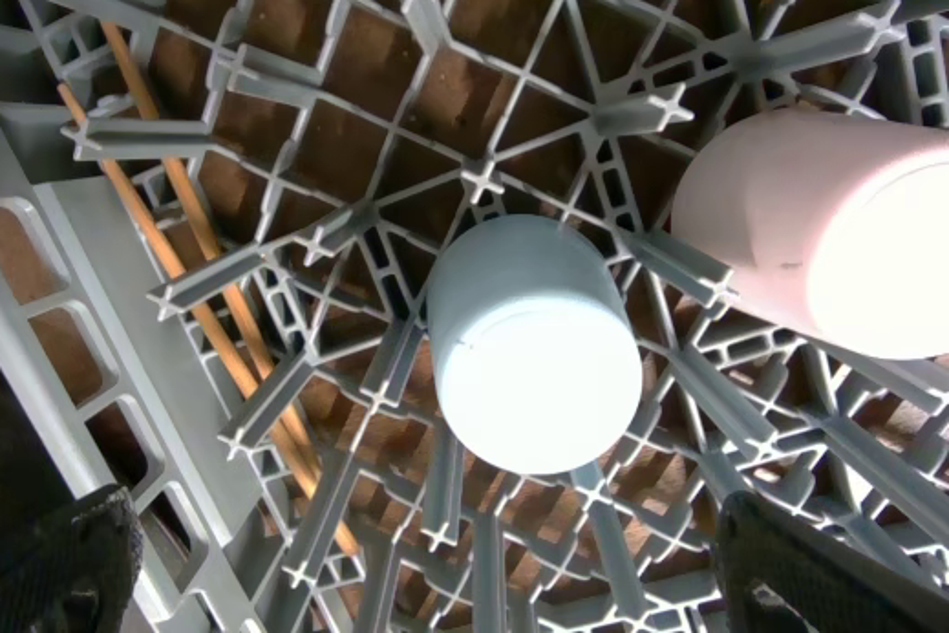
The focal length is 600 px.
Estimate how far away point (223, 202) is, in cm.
26.9
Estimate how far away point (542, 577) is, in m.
0.293
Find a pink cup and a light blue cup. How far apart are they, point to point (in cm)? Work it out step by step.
Pink cup: at (834, 214), depth ~ 14.8 cm
Light blue cup: at (533, 343), depth ~ 16.2 cm
Gap across the image ~ 8.1 cm
Depth gap = 16.2 - 14.8 = 1.4 cm
Straight-line distance = sqrt(gap across the image**2 + depth gap**2) = sqrt(8.1**2 + 1.4**2) = 8.2 cm
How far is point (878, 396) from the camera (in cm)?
25.6
